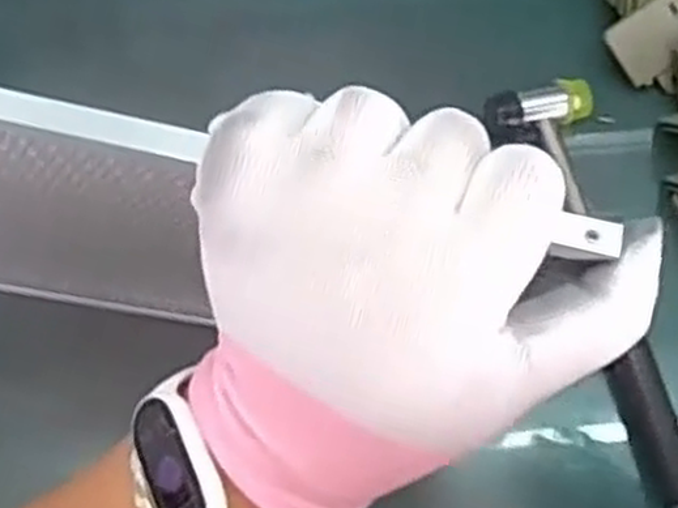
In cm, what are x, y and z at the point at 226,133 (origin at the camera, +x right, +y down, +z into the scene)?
(-2.9, -3.1, 24.7)

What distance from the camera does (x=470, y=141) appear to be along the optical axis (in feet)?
0.817

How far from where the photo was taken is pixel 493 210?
24.0 centimetres

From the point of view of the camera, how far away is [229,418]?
0.291 metres

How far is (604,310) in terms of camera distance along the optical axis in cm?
26.4

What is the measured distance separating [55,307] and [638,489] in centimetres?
37.9

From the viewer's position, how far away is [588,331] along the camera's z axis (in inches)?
10.47

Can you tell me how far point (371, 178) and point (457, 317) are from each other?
0.132 ft

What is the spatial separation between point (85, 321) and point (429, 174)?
0.465 m

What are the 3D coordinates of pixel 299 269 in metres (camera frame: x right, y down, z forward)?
(-0.010, 0.004, 0.244)

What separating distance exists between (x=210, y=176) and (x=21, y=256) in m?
0.381

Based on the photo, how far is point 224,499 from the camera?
0.287m

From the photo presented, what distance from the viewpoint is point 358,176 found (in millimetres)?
239

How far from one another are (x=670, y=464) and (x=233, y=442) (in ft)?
0.962

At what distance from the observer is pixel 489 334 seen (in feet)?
0.809

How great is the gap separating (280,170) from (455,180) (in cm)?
4.4

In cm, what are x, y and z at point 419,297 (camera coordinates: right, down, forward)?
(2.0, 1.0, 24.0)

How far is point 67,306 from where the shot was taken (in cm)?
65.6
